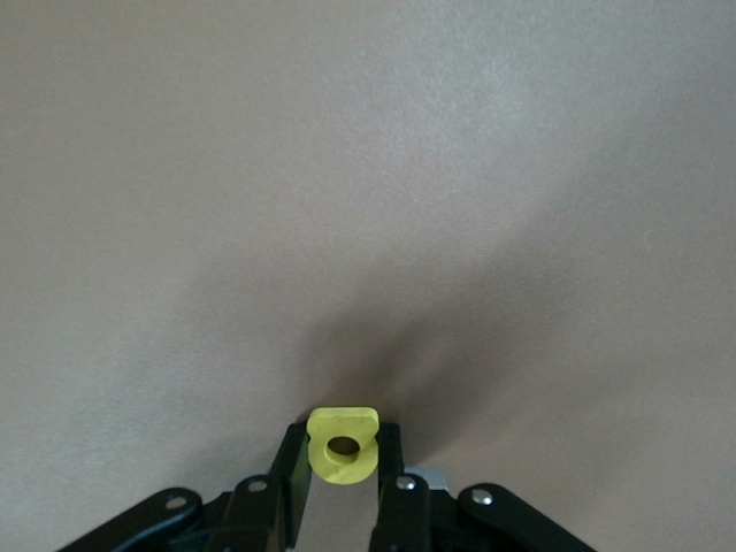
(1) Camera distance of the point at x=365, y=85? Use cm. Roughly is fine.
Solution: 14 centimeters.
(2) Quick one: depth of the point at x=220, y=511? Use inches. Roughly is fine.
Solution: 4 inches.
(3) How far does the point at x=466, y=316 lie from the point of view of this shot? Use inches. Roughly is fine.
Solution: 6 inches.
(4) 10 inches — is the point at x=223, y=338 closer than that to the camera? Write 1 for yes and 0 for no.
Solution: 1
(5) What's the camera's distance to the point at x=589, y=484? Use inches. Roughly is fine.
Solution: 6 inches.
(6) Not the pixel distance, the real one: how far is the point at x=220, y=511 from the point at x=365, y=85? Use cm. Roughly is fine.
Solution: 13 centimeters.
